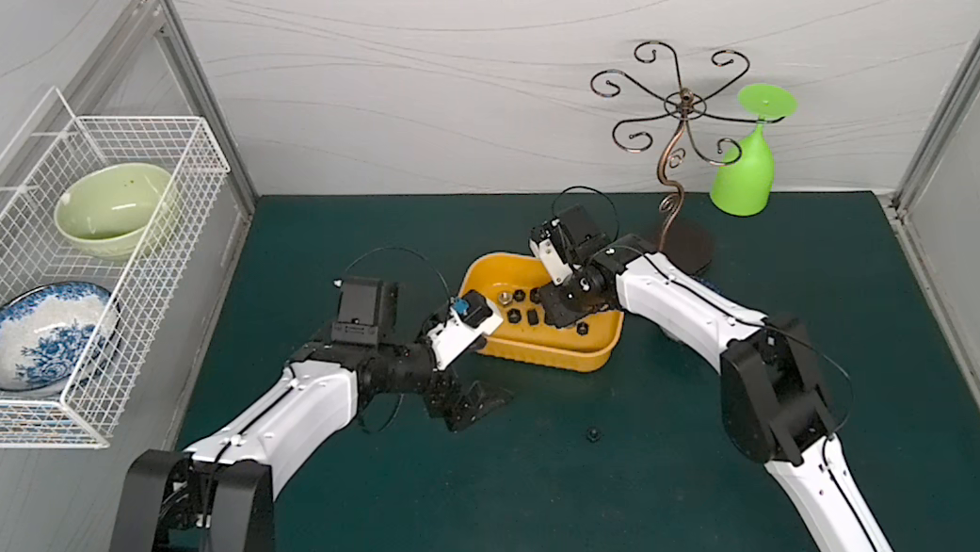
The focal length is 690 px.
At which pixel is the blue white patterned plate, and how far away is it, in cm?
(49, 336), 65.5 cm
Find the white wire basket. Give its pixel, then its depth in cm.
(31, 317), 64.9 cm
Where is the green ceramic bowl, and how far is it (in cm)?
(106, 211), 73.1 cm
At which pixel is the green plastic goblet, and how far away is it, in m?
(745, 186), 0.956 m
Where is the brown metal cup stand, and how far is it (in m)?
(686, 108), 0.903 m
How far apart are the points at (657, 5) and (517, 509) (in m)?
0.709
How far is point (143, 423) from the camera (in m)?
0.944
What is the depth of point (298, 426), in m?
0.547
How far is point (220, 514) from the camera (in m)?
0.449
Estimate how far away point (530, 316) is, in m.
1.064
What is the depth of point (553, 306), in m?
0.967
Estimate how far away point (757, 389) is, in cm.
63.6
